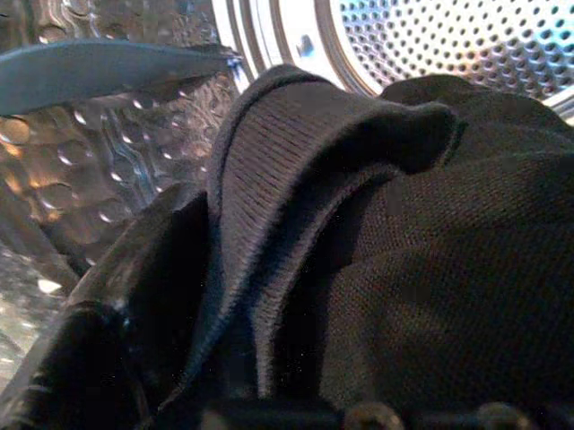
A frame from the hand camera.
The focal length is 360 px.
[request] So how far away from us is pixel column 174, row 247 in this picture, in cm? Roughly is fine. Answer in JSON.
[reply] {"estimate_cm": 7}
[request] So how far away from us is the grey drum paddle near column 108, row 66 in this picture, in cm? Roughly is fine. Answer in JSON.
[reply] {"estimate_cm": 31}
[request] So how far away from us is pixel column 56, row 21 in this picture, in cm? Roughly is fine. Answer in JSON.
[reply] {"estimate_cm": 30}
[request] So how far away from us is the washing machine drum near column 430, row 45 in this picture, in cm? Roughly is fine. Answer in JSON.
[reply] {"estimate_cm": 43}
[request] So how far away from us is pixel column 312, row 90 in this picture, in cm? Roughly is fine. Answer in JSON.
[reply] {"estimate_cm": 7}
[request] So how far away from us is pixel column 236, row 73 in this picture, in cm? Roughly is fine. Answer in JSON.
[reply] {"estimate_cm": 48}
